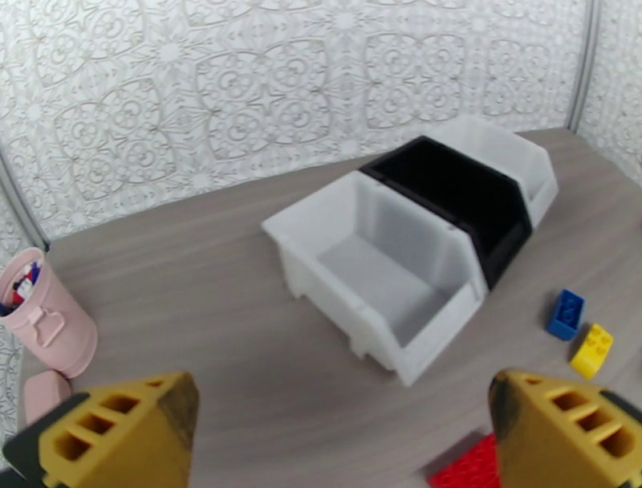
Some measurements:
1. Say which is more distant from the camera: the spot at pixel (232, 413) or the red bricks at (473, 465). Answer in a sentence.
Of the spot at pixel (232, 413) and the red bricks at (473, 465), the more remote from the camera is the spot at pixel (232, 413).
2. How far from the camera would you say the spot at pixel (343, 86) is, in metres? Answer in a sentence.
Measured from the camera, the spot at pixel (343, 86) is 0.465 m away.
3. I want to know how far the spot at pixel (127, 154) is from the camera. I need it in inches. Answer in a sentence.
From where the picture was taken, the spot at pixel (127, 154) is about 16.2 in away.
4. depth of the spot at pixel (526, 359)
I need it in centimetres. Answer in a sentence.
Relative to the camera, the spot at pixel (526, 359) sits at a depth of 26.2 cm.
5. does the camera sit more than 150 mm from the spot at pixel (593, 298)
Yes.
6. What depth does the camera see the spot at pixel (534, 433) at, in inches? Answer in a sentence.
Seen from the camera, the spot at pixel (534, 433) lies at a depth of 2.4 in.
